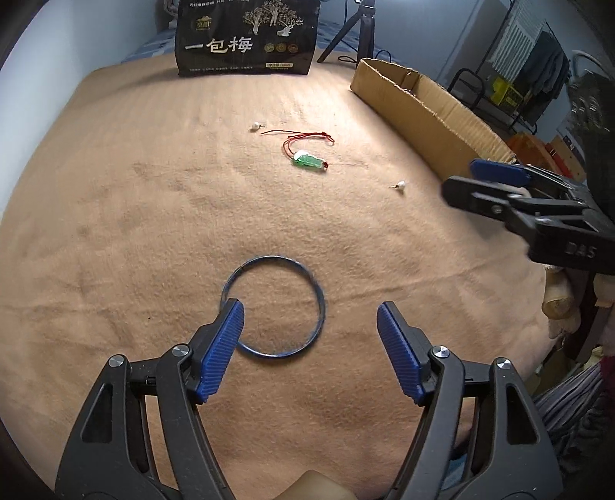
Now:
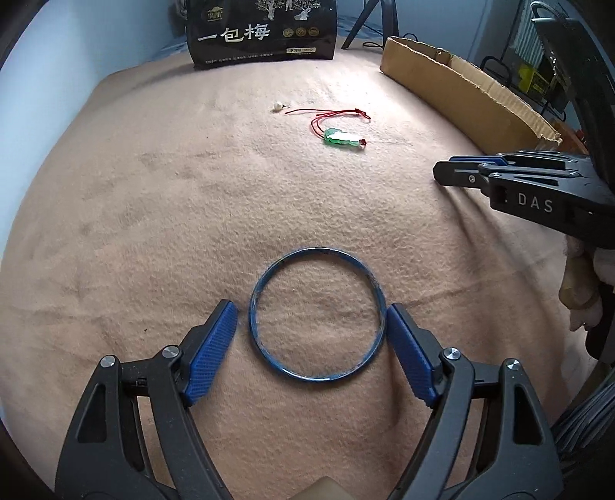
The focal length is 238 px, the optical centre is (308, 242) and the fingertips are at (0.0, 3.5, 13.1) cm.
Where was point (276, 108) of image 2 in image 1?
[254, 127]
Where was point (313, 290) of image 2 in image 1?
[281, 284]
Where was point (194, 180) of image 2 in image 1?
[184, 193]
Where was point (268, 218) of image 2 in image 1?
[246, 228]
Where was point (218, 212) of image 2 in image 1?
[206, 221]
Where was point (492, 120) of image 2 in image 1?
[446, 143]
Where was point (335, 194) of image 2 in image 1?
[300, 210]
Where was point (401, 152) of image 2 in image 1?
[357, 173]
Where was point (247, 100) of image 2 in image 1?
[227, 118]
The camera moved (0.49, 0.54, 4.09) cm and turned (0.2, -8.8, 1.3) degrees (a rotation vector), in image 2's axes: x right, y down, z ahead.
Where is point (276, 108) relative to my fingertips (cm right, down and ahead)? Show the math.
Same point in image 1: (254, 127)
Lens distortion: too large to triangulate
Estimated depth ≈ 19.8 cm
Right of the camera ≈ -3.0 cm
Down from the camera ≈ -12.8 cm
From the fingertips = (right, down, depth) − fingertips = (-3.0, -12.8, 19.8) − (0.0, 3.5, 13.1) = (-3.0, -16.3, 6.7) cm
Would closing now pinch that exact spot? no
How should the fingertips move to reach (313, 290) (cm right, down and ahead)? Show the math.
Same point in image 1: (281, 284)
Lens distortion: small
With the camera's turn undone = (281, 284) rotated by (-0.2, 8.8, -1.3) degrees = (319, 285)
Parallax in x = 319 − 313 = 6 px, too small to triangulate
Estimated depth ≈ 12.0 cm
Right of the camera = (x − centre x) × depth ÷ focal length = (313 − 308) × 12.0 ÷ 238 = 0.3 cm
Down from the camera = (y − centre y) × depth ÷ focal length = (290 − 242) × 12.0 ÷ 238 = 2.4 cm
From the fingertips = (right, down, depth) − fingertips = (0.3, 2.4, 12.0) − (0.0, 3.5, 13.1) = (0.3, -1.1, -1.1) cm
Would closing now pinch that exact spot? maybe
